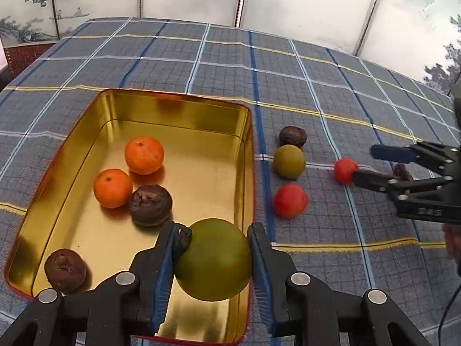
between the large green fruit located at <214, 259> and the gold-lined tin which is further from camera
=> The gold-lined tin
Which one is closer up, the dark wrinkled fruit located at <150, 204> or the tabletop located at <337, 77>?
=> The dark wrinkled fruit
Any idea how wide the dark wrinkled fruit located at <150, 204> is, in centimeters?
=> ~3.9 centimeters
